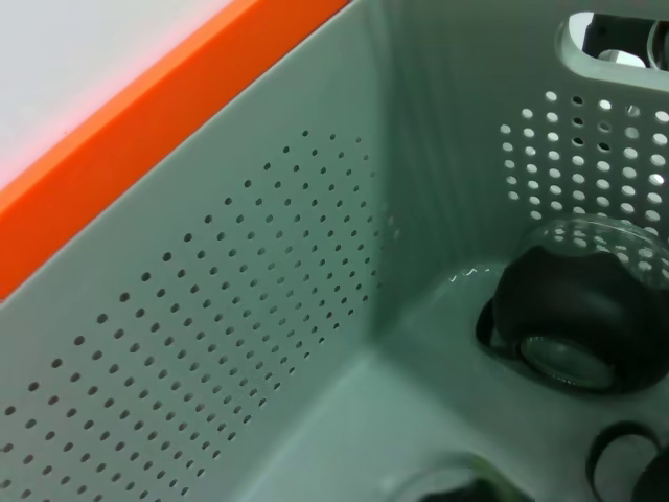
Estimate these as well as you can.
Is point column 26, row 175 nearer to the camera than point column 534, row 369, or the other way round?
Point column 26, row 175.
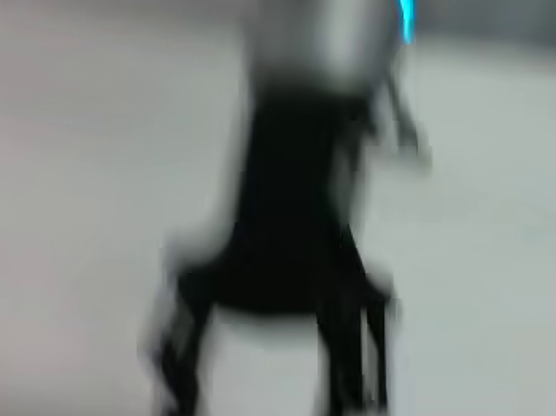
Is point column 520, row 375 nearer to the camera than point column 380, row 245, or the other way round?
Point column 520, row 375.
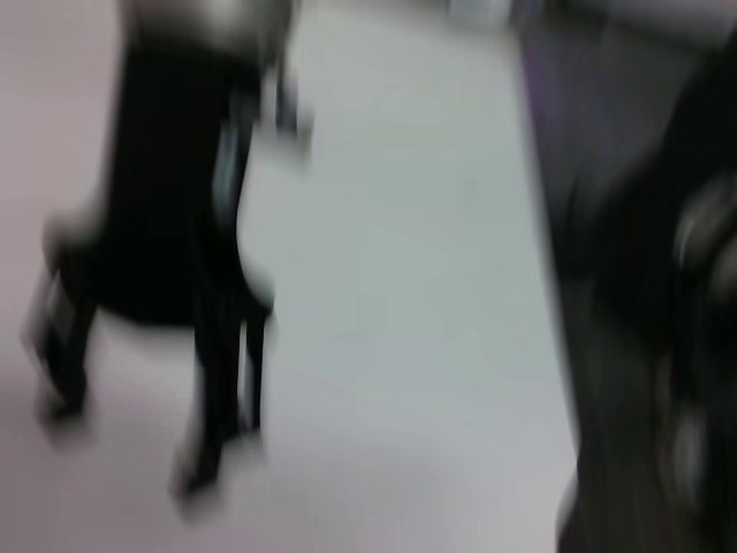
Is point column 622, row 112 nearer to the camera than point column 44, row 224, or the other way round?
Point column 44, row 224.
